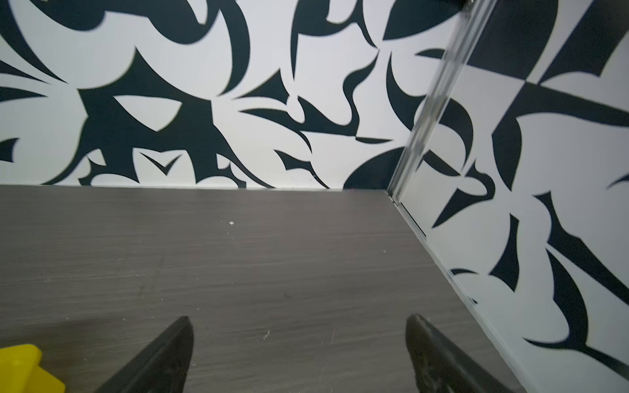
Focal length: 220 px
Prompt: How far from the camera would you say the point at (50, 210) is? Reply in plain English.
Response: The depth at the point at (50, 210) is 421 mm.

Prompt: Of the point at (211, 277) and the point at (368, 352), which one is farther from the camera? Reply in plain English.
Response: Comparing the point at (368, 352) with the point at (211, 277), the object at greater depth is the point at (211, 277).

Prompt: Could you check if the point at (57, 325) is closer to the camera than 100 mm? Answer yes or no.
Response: no

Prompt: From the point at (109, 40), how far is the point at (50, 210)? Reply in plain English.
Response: The point at (109, 40) and the point at (50, 210) are 317 mm apart.

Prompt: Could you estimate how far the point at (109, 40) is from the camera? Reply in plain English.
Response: The point at (109, 40) lies at roughly 376 mm from the camera.

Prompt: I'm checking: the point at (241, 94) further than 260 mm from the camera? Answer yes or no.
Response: yes

